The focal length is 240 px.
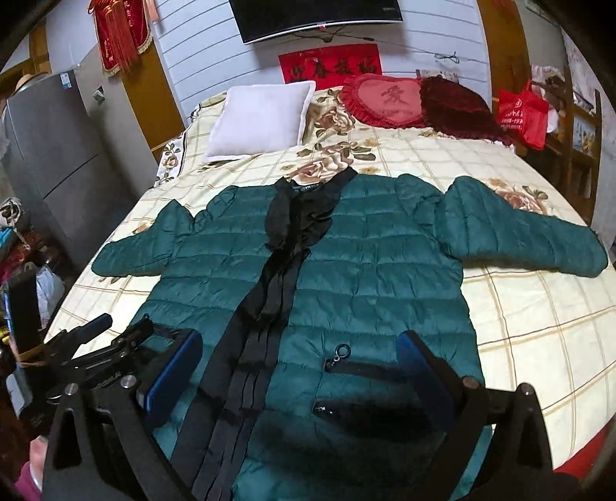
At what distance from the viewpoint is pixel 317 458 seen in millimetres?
137

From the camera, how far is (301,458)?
139 millimetres

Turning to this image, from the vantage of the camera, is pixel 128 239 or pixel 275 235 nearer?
pixel 275 235

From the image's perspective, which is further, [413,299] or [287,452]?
[413,299]

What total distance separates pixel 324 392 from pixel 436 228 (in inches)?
9.55

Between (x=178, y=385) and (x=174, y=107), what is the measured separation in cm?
149.8

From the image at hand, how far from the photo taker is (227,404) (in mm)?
189

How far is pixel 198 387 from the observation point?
0.192 meters

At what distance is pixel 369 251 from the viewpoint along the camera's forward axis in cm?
29.2

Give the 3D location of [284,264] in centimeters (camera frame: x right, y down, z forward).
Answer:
(-1.6, 0.1, 30.1)

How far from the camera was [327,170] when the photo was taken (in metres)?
0.550

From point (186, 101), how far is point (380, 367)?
4.932ft

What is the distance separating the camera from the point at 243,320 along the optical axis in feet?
0.818

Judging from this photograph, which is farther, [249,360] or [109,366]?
[249,360]

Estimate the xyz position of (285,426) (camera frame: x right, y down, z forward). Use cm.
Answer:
(-1.0, 13.5, 16.2)

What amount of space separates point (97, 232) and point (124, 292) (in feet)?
3.589

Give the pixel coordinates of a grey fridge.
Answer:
(49, 147)

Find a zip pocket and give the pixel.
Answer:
(361, 370)

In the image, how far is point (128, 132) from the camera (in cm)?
114.6
